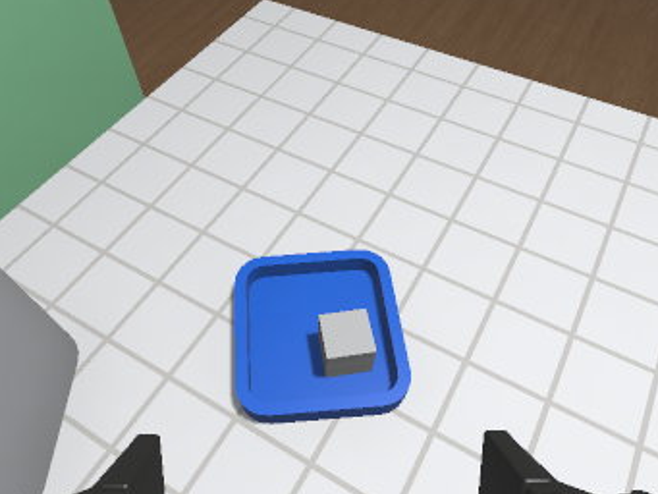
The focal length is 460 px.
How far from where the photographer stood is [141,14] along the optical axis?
202.1cm

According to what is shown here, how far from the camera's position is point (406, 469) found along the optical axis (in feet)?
0.746

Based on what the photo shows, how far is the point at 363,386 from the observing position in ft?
0.827

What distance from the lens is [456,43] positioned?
75.25 inches

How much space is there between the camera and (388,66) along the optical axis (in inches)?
17.56

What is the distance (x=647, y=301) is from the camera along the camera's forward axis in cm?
29.6

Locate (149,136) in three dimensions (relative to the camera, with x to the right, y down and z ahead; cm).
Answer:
(-14.8, -8.6, 38.4)

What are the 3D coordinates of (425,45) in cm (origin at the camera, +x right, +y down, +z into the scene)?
(35.4, -73.7, 190.2)

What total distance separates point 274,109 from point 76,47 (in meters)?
0.390

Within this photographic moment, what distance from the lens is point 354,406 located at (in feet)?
0.762

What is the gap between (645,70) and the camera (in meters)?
1.817

